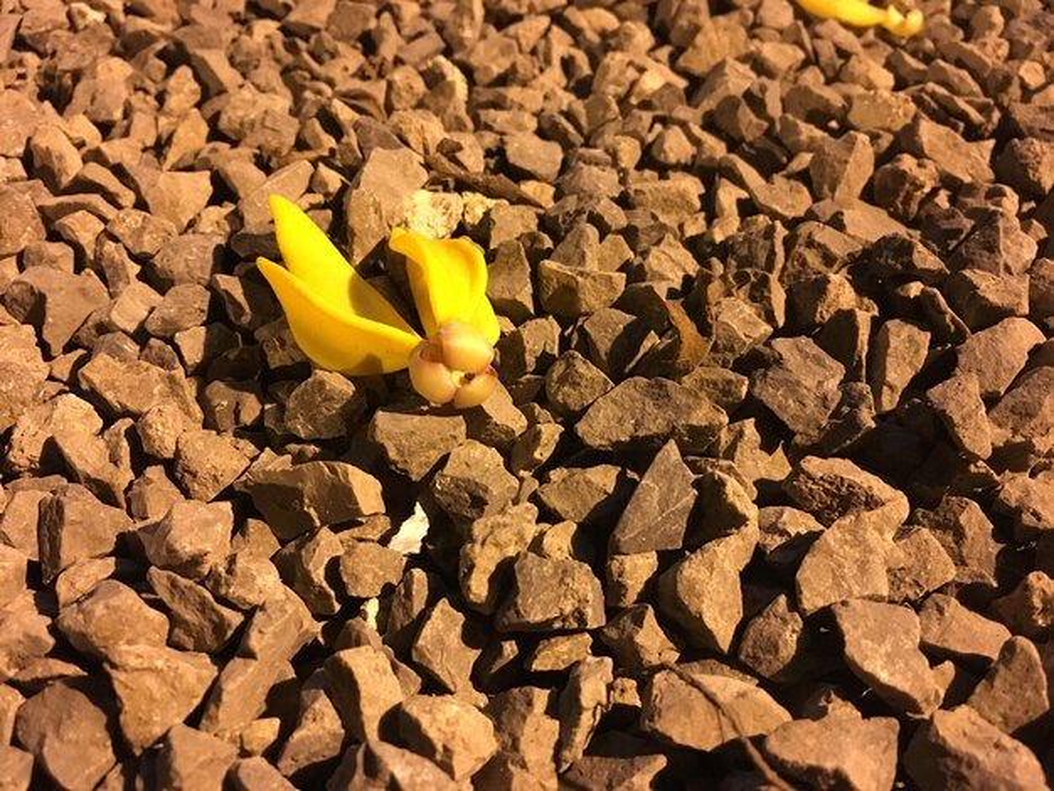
Prompt: how long the yellow flower near (377,325) in real life
Response: about 50 millimetres

Prompt: longest dimension the stone fragment near (706,709)
Response: about 25 millimetres

Prompt: The stone fragment near (706,709) and the curled petal near (337,330): which one is nearer to the camera?
Response: the stone fragment

Prompt: Can you tell how far the yellow flower near (377,325) is from the camera?
Response: about 266 millimetres

Prompt: I'd like the real length of the curled petal near (337,330), please.
Response: about 36 millimetres

Prompt: The stone fragment near (706,709) is how far from the curled petal near (337,330)?
Response: about 102 millimetres

